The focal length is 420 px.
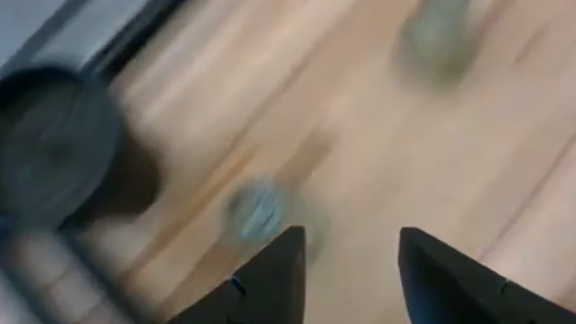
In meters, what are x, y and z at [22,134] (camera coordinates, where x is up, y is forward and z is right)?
(0.019, 0.304, -0.185)

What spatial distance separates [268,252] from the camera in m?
0.088

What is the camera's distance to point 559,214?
0.998 feet

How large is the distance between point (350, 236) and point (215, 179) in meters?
0.126

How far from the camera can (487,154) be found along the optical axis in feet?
1.073

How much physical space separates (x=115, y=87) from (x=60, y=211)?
17.2 cm

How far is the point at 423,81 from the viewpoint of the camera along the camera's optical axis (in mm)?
355

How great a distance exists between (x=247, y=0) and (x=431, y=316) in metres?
0.386

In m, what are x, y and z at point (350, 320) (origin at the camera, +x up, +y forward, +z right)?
(-0.121, 0.313, 0.048)

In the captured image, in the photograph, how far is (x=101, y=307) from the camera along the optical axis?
1.172 ft

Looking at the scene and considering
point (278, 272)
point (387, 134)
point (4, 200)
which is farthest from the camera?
point (387, 134)

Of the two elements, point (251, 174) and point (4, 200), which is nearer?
point (4, 200)

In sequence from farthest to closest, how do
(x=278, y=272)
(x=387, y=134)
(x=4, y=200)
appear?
(x=387, y=134)
(x=4, y=200)
(x=278, y=272)

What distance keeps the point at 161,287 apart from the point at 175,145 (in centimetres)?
12.3

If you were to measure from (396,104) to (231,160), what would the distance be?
0.151 m

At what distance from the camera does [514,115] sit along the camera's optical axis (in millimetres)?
331

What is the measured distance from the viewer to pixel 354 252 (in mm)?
327

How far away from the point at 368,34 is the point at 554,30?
0.520 ft

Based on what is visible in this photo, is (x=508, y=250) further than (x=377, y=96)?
No

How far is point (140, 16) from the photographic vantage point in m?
0.418

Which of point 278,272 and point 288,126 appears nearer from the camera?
point 278,272

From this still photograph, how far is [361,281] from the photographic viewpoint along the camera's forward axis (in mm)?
320

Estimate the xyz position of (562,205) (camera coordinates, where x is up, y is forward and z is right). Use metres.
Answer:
(-0.033, 0.306, 0.211)
